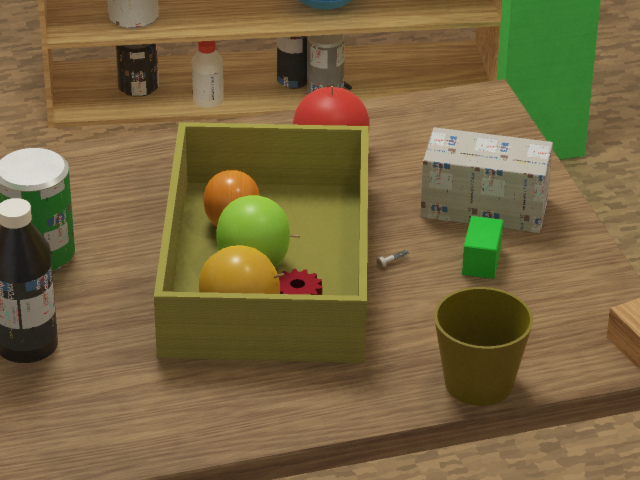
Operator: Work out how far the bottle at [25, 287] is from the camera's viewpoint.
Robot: 1.93 m from the camera.
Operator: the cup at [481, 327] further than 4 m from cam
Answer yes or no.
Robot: no
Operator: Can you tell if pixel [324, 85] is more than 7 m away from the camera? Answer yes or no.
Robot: no
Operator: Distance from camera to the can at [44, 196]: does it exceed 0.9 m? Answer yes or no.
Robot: yes
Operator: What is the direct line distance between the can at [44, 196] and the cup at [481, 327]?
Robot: That's roughly 0.45 m.
